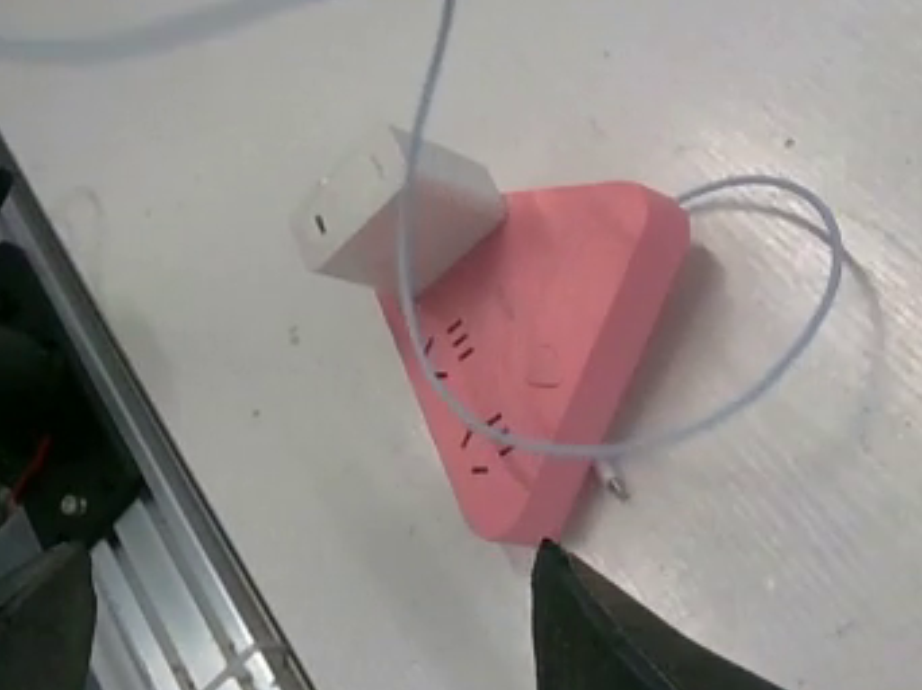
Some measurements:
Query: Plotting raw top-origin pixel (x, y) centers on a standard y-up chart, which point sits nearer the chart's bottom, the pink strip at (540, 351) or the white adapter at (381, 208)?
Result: the white adapter
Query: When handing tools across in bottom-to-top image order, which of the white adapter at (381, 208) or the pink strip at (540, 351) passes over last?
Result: the white adapter
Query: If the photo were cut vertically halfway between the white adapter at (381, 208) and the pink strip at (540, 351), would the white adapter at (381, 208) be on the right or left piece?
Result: left
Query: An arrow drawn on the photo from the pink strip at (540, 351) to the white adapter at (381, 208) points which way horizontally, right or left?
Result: left
